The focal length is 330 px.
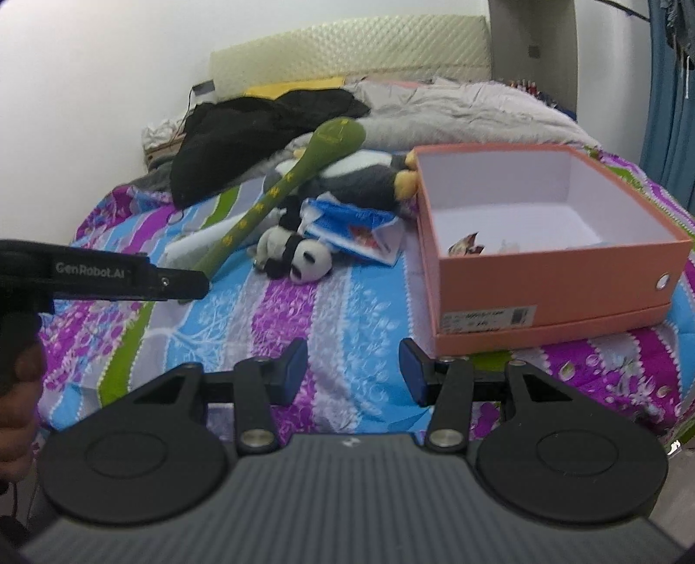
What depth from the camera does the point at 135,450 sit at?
0.048 meters

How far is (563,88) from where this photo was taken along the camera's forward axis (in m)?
1.477

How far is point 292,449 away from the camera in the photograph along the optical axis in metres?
0.058

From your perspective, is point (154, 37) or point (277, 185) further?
point (154, 37)

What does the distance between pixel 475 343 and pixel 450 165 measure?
0.343 m

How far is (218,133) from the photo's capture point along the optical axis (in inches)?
28.50

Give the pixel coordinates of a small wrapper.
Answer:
[467,248]

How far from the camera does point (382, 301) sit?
391 mm

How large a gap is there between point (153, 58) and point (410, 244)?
233.9 centimetres

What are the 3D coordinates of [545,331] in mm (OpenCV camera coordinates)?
(193, 61, 276)

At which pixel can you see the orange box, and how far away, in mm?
[560,278], 240 mm

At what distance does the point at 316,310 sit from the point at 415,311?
119mm

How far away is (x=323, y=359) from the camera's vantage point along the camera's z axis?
324 millimetres

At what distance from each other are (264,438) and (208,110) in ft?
3.297

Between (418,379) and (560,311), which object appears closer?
(418,379)

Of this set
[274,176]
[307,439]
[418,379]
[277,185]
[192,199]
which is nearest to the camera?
[307,439]

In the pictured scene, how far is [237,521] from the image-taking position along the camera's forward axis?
3.8 cm

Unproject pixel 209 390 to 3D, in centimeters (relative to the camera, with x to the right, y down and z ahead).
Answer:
(-4.5, 3.8, 9.0)

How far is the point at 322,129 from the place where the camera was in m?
0.562

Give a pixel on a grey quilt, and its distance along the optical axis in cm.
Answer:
(469, 113), 90.5 cm
